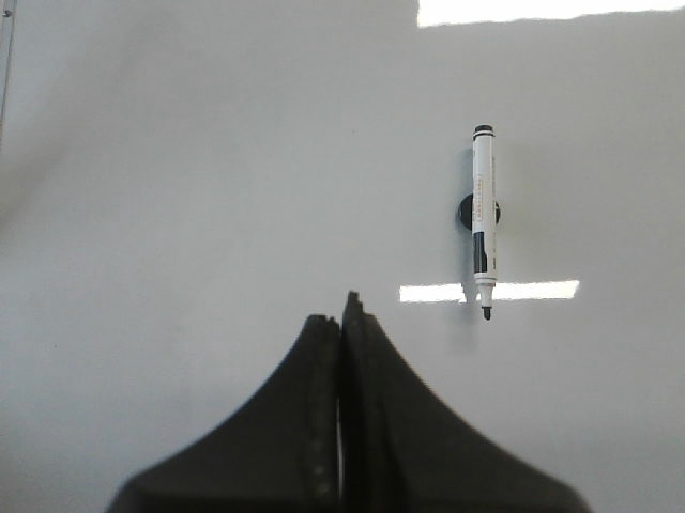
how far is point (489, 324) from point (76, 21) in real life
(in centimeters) ~40.2 centimeters
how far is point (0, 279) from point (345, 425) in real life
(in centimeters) ~37.7 centimeters
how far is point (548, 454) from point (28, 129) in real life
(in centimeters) ~44.6 centimeters
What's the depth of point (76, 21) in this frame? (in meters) 0.431 meters from the camera.
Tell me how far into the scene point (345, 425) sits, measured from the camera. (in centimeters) It's roughly 10.4 centimeters from the lens.
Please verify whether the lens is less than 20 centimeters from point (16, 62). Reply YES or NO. NO
